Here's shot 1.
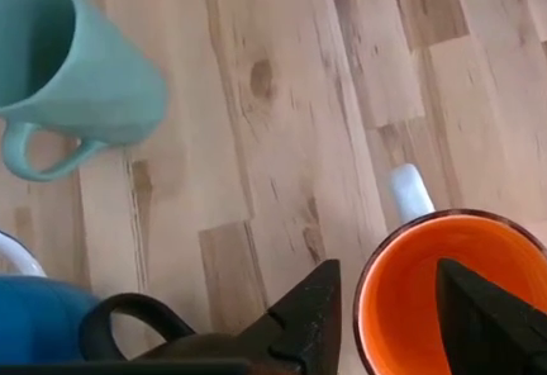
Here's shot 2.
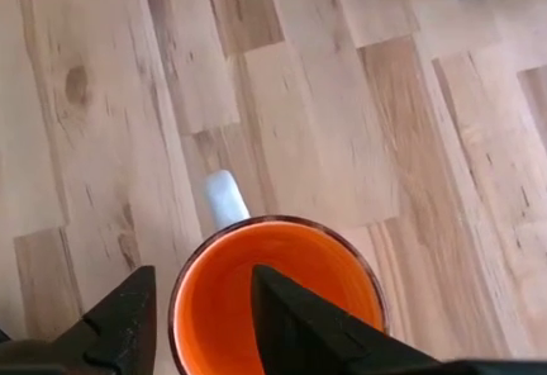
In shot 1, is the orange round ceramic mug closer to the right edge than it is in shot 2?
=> yes
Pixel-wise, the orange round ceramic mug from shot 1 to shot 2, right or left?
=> left
